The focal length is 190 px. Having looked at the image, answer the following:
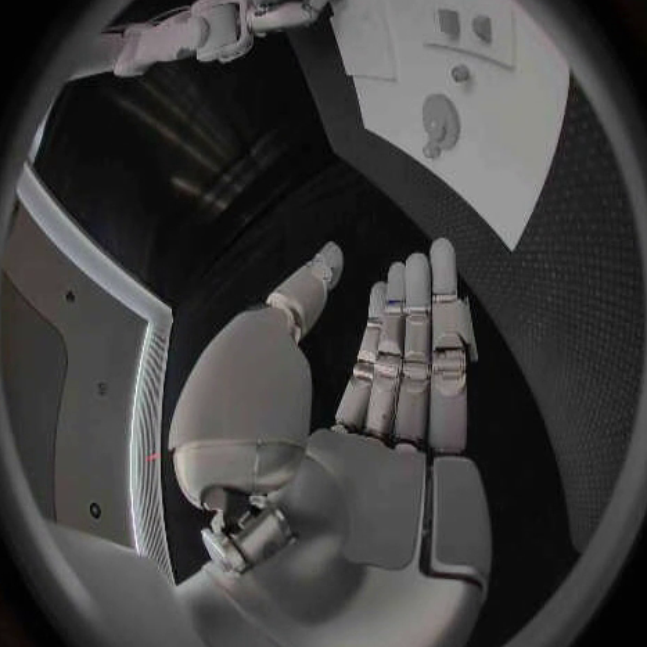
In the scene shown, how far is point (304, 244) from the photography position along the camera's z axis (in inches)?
38.17

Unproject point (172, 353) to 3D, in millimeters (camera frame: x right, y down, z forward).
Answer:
(-1181, 191, 1207)

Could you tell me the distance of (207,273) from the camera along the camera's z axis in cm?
134.7

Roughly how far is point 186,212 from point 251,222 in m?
0.461

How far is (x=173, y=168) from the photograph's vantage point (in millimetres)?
741

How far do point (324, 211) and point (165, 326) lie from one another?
1.428 meters

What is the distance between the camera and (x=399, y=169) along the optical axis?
0.306 metres

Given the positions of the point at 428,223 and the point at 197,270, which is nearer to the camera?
the point at 428,223

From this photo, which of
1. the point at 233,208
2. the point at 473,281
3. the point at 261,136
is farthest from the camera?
the point at 233,208

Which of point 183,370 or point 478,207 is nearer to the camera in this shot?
point 478,207

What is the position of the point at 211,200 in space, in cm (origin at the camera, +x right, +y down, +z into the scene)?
(-71.8, -63.0, 99.6)

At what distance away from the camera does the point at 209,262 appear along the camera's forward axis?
1314 millimetres

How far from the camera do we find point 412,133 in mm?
210

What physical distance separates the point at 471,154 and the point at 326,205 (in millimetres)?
933

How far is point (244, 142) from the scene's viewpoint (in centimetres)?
83.3

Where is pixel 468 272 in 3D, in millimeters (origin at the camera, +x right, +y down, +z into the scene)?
(245, -69, 261)

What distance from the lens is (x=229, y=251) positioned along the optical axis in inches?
50.50

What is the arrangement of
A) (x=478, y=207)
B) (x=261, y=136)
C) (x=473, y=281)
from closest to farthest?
(x=478, y=207)
(x=473, y=281)
(x=261, y=136)

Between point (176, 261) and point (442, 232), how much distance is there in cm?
159.6

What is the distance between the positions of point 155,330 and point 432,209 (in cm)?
177.2

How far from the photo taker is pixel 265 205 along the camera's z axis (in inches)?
46.79

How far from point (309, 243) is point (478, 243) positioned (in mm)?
837

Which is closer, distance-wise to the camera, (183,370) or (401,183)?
(401,183)
